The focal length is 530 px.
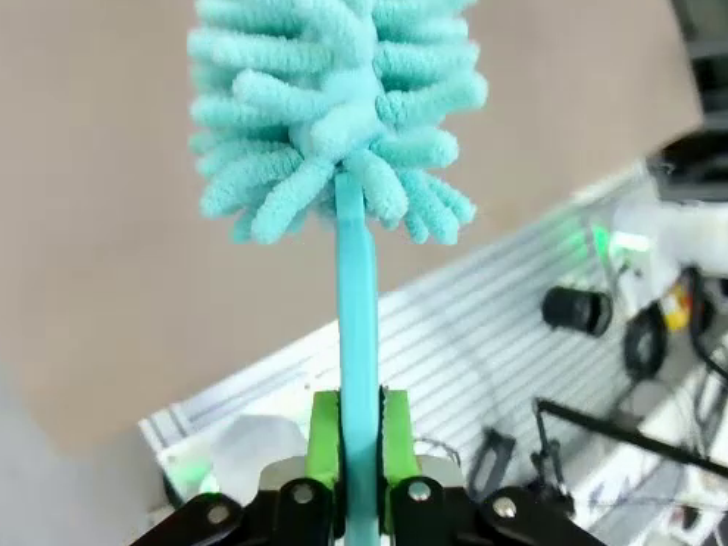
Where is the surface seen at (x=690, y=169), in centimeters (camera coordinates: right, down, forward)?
(142.1, -44.3, 199.1)

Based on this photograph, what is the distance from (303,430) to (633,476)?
0.68m

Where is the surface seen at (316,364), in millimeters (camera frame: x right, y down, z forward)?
(-64, 126, 727)

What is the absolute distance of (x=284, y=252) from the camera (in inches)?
21.70

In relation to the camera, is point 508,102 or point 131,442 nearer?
point 508,102

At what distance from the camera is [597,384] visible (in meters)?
1.00

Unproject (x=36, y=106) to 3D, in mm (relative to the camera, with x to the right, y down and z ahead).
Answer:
(-309, -160, 423)

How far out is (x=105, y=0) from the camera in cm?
43.6

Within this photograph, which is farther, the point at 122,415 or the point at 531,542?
the point at 122,415

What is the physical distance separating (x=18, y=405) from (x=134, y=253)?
3.300 ft

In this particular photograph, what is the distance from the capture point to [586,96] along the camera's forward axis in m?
0.73

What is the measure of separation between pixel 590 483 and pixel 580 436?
0.404 feet

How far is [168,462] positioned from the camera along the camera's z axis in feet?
2.11

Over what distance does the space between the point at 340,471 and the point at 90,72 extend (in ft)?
1.56

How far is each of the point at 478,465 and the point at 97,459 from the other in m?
1.00

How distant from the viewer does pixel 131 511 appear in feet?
4.25

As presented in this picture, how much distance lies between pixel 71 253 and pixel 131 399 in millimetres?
159

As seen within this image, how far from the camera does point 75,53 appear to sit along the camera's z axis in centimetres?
43.2

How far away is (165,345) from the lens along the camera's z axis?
19.96 inches

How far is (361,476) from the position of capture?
0.12 meters

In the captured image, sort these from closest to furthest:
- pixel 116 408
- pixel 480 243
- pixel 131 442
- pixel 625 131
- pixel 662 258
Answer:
pixel 116 408 < pixel 480 243 < pixel 625 131 < pixel 662 258 < pixel 131 442

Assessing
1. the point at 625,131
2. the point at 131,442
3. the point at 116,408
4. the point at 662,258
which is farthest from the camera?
the point at 131,442
